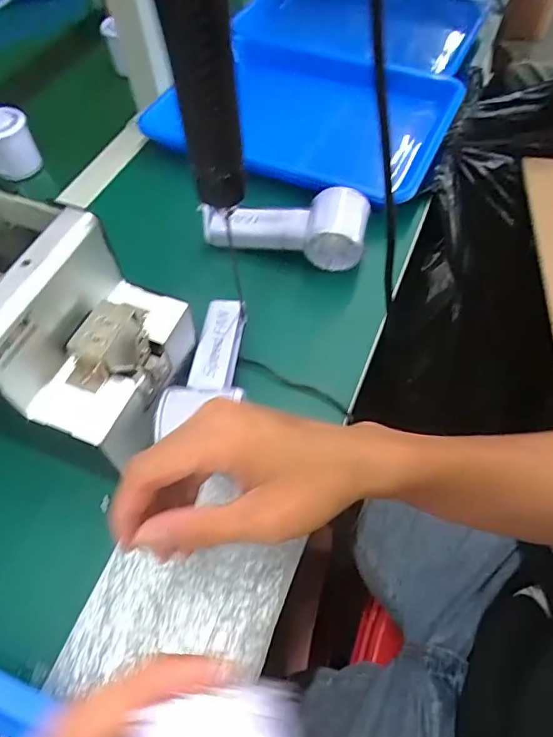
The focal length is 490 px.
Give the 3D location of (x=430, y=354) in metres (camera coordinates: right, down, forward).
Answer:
(0.209, -0.019, 0.665)

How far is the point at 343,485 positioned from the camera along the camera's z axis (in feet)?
0.85

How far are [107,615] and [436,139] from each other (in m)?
0.55

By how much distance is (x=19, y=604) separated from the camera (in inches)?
14.61

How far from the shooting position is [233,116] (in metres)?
0.28

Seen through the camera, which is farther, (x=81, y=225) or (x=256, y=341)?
(x=256, y=341)

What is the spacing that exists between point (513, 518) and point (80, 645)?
11.63 inches

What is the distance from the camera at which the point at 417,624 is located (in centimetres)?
49.8

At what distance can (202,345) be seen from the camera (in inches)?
15.71

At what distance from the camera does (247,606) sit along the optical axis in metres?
0.32

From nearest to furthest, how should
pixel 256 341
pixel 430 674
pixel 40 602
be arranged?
pixel 40 602 → pixel 430 674 → pixel 256 341

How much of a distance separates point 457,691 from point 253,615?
235 mm

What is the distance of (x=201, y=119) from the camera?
27.3 cm

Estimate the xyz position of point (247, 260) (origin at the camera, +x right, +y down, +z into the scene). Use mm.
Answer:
(-30, -110, 499)

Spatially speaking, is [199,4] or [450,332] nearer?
[199,4]

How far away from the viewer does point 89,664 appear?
0.30m

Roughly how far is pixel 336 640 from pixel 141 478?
712 mm

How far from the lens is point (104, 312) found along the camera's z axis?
32.9 centimetres

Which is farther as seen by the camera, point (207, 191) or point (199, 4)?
point (207, 191)

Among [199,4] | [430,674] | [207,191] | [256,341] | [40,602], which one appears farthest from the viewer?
[256,341]

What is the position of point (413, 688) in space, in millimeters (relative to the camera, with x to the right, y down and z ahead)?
(126, 293, 448)

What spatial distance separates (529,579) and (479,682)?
0.12m

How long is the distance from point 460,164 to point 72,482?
563 millimetres
